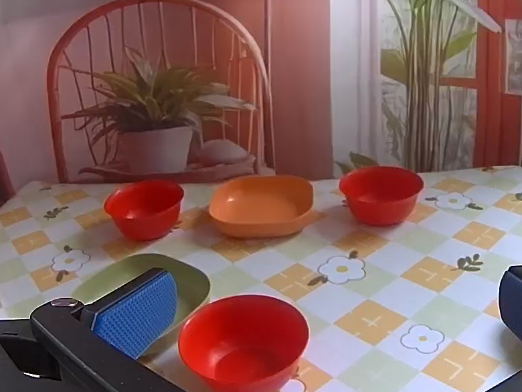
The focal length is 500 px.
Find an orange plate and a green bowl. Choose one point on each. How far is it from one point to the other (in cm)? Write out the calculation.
Orange plate: pixel (258, 206), depth ~ 73.3 cm
Green bowl: pixel (191, 282), depth ~ 53.3 cm
Gap in the image plane ~ 8.1 cm
Depth gap = 73.3 - 53.3 = 20.0 cm
Total distance = sqrt(gap in the image plane**2 + depth gap**2) = sqrt(8.1**2 + 20.0**2) = 21.6 cm
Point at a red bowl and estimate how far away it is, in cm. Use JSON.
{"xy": [243, 342], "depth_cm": 45.8}
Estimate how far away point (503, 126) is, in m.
0.973
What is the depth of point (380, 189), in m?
0.733
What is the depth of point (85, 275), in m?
0.570
